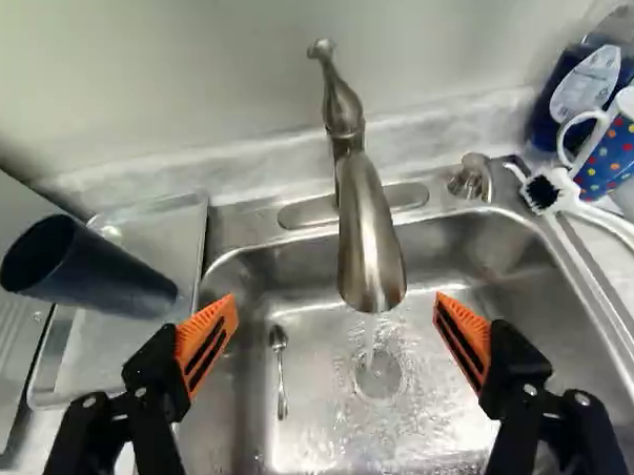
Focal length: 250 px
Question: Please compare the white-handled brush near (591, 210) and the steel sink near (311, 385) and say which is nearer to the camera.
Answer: the white-handled brush

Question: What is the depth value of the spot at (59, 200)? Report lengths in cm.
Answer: approx. 47.2 cm

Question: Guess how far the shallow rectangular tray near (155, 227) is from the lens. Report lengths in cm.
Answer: approx. 49.1 cm

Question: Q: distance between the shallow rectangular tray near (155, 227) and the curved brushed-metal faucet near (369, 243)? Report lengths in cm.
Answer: approx. 46.5 cm

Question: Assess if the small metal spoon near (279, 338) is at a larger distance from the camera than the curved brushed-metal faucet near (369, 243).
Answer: yes

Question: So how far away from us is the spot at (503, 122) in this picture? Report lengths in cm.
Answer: approx. 40.7 cm

